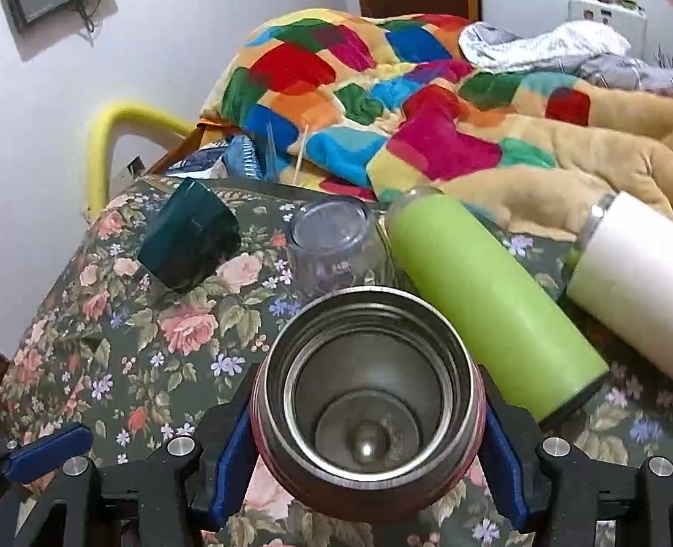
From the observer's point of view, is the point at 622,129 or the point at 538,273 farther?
the point at 622,129

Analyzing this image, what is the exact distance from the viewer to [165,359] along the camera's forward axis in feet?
0.951

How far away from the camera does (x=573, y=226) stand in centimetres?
40.7

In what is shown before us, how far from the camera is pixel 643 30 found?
91.7 cm

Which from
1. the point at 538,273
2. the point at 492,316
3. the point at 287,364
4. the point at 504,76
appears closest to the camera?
the point at 287,364

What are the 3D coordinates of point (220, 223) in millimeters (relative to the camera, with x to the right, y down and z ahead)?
(-103, -44, 324)

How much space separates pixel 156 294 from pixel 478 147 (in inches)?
18.89

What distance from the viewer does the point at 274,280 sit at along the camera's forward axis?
314mm

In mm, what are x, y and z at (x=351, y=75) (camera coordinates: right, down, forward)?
(26, -409, 710)

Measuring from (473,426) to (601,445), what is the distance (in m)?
0.170

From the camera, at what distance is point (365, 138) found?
58.2 centimetres

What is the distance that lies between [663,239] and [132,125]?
151.6cm

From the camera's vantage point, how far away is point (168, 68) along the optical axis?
126.7 centimetres

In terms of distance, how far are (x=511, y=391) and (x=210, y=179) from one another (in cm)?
62.3

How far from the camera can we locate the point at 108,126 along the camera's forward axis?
1074mm

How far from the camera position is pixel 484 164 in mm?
501

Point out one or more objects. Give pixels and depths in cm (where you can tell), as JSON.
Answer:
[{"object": "green bottle", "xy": [490, 302], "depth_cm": 19.2}, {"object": "white bottle", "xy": [668, 290], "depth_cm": 15.0}, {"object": "red cup", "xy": [368, 400]}]

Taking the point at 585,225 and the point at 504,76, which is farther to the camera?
the point at 504,76
